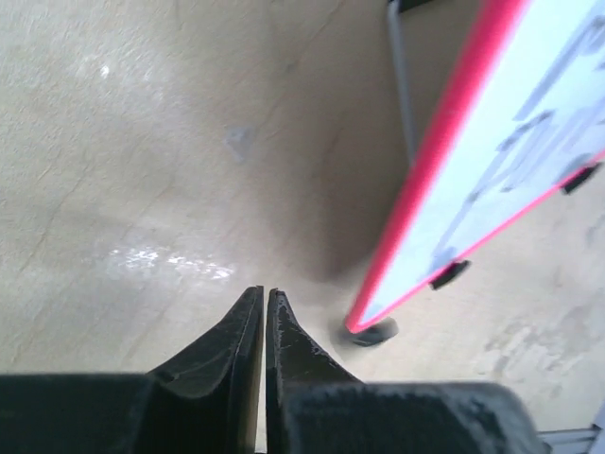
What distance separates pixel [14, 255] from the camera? 15.4 cm
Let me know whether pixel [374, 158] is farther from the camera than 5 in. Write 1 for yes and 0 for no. 1
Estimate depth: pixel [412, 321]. 31.2 cm
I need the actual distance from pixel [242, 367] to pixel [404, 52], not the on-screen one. 20.0 cm
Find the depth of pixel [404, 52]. 22.6 cm
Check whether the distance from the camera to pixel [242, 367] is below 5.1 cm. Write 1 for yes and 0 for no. 0
